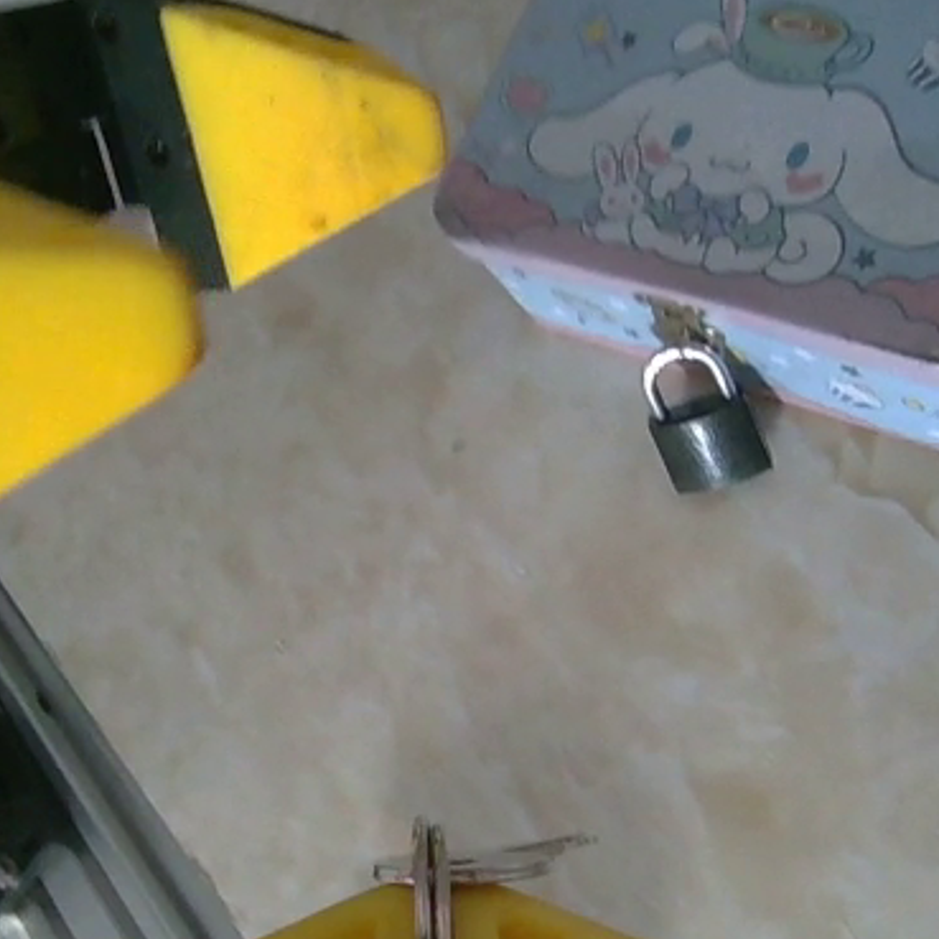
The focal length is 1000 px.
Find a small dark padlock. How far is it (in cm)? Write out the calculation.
Position in the image: (711, 446)
Endpoints: (671, 347), (727, 484)
Size in the image = √((727 - 671)² + (484 - 347)²) = 148 px
Real size ≈ 4.8 cm
Depth = focal length × real size / size in the image = 1000 × 4.8 / 148 = 32.4 cm
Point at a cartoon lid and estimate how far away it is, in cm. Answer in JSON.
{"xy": [846, 141], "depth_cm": 25.9}
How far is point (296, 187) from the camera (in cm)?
20.7
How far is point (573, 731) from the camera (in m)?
0.335
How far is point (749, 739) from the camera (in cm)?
30.8
